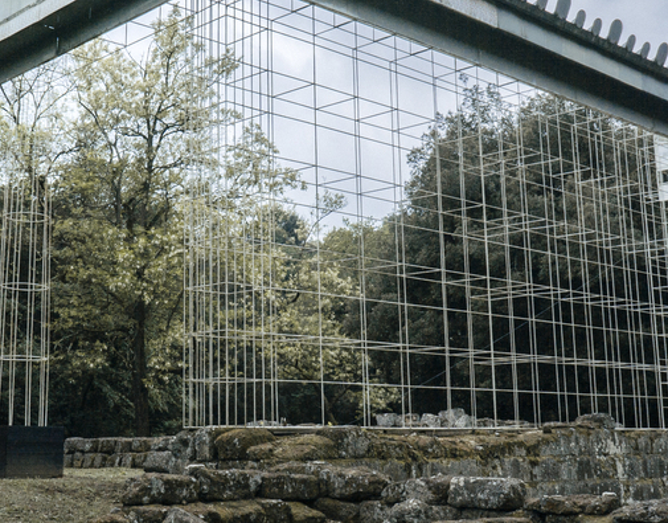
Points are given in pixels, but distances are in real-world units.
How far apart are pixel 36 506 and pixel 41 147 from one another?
41.4ft

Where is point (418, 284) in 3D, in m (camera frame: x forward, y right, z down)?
(27.80, 2.45, 0.65)

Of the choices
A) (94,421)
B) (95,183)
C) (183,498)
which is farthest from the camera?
(94,421)

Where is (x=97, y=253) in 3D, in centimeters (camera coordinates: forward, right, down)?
(2021, -513, -17)

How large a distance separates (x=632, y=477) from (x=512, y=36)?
788 centimetres

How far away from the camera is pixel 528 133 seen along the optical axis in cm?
2802

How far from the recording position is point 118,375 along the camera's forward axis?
958 inches

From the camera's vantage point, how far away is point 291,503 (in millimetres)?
8043

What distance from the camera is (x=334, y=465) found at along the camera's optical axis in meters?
9.43

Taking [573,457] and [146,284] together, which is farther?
[146,284]

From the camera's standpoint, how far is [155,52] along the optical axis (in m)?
21.4

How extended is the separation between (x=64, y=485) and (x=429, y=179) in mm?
18188

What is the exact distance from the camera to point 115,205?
21601 millimetres

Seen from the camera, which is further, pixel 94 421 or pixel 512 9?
pixel 94 421

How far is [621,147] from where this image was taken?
27.3 m

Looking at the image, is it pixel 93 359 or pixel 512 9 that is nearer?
pixel 512 9

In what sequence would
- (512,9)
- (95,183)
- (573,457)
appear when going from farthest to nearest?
1. (95,183)
2. (512,9)
3. (573,457)

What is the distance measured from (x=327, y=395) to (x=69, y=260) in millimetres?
10244

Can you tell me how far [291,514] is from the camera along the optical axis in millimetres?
7817

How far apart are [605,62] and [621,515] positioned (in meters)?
13.6

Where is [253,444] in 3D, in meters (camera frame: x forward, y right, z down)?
(9.89, -0.85, 1.90)

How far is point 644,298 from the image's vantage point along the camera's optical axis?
2614 cm

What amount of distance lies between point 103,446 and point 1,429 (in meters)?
4.71
